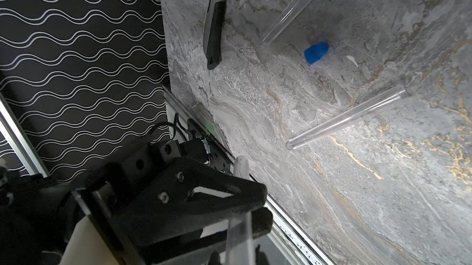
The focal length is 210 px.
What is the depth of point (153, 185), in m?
0.133
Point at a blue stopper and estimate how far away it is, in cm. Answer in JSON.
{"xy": [314, 52], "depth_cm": 21.4}
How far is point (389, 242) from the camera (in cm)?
22.1
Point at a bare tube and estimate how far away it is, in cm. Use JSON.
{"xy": [384, 100], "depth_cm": 18.1}
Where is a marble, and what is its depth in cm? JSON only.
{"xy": [382, 188], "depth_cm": 21.0}
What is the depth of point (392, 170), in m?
0.198
